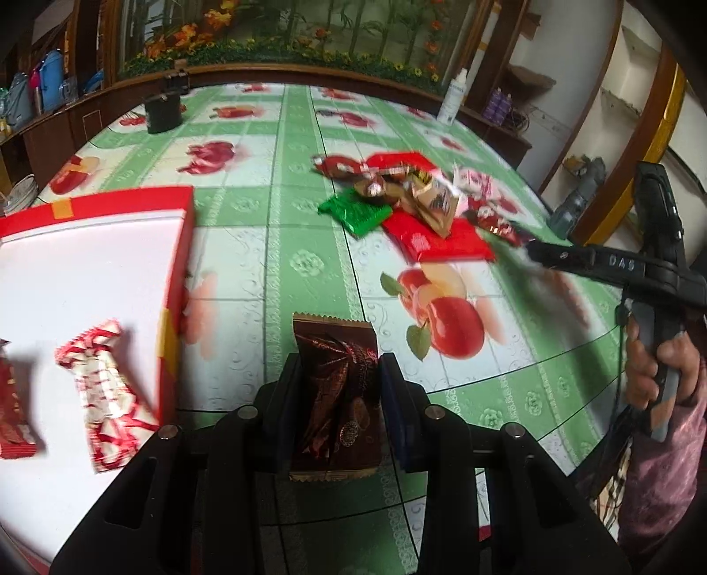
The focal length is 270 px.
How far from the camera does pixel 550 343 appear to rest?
192 millimetres

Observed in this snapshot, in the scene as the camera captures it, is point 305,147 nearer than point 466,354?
No

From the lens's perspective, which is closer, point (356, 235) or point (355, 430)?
point (355, 430)

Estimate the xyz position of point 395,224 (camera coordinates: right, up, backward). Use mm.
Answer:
(46, 55, -220)

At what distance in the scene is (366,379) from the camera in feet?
0.34

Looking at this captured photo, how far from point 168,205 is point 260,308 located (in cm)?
11.8

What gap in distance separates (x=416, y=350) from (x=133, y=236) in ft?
0.71

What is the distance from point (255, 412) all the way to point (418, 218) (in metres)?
0.20

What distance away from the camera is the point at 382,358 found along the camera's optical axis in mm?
110

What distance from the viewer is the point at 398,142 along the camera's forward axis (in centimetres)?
38.8

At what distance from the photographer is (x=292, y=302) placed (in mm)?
164

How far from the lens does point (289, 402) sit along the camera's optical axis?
83mm

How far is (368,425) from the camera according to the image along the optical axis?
0.10 m

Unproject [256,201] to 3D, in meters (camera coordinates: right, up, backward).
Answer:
(-0.072, 0.077, -0.219)

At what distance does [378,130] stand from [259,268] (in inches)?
14.64

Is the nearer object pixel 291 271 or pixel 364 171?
pixel 291 271

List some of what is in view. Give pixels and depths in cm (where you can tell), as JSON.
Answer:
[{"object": "dark brown snack packet", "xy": [338, 398], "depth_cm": 9.8}, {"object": "red-rimmed white box", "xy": [177, 248], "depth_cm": 13.2}, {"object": "white bottle", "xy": [455, 100], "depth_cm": 52.7}, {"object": "black container", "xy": [164, 111], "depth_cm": 26.3}, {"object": "red-and-white wrapped snack", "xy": [106, 394]}]

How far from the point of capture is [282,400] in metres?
0.08
